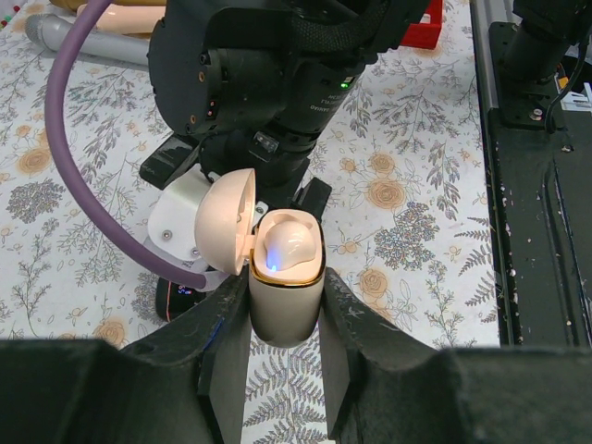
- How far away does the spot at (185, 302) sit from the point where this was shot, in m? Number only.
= 0.352
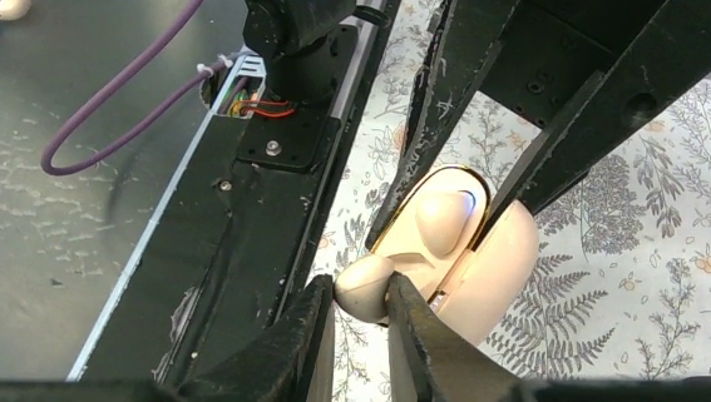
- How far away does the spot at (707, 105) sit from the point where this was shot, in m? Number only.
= 0.507
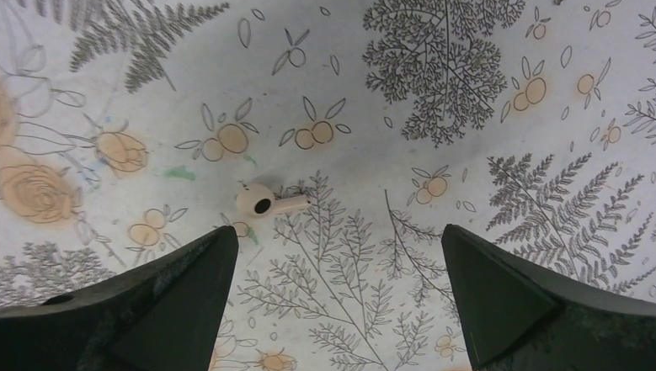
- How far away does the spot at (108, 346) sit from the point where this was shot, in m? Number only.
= 0.070
